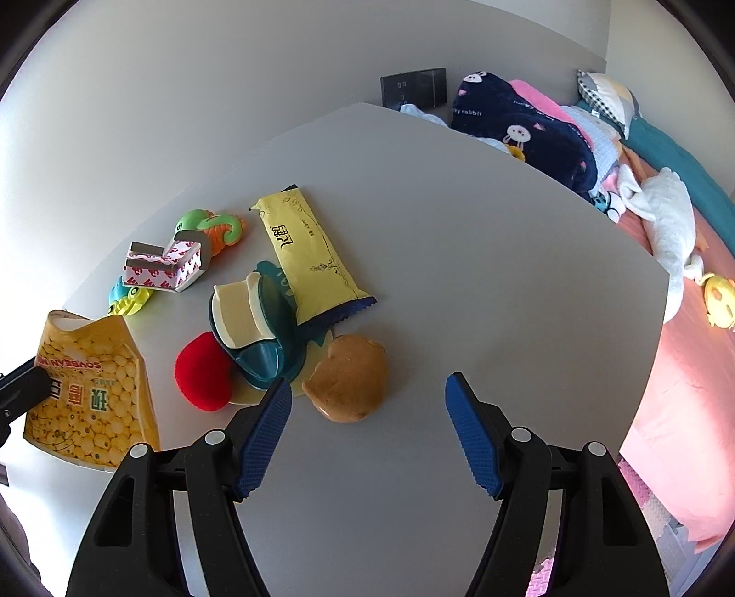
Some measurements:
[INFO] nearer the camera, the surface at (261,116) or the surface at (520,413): The surface at (520,413).
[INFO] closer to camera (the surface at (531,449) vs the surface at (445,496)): The surface at (531,449).
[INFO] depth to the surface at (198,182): 0.300 meters.
